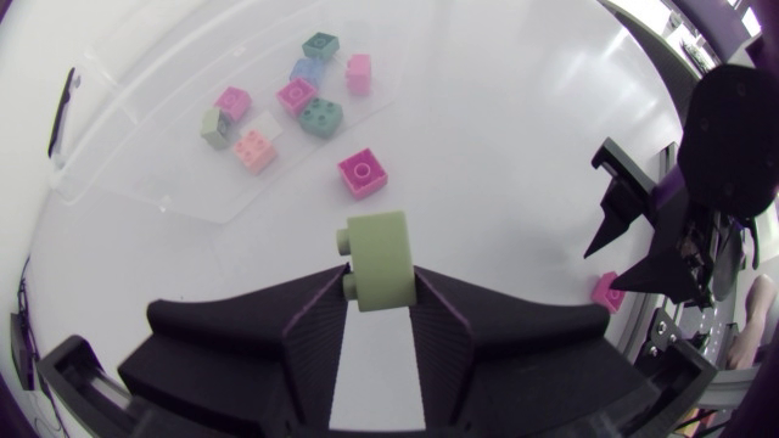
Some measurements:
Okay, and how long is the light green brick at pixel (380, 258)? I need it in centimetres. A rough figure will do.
3 cm
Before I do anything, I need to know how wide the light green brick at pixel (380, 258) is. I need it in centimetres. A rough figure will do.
2 cm
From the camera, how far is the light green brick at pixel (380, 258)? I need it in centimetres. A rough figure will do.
9 cm
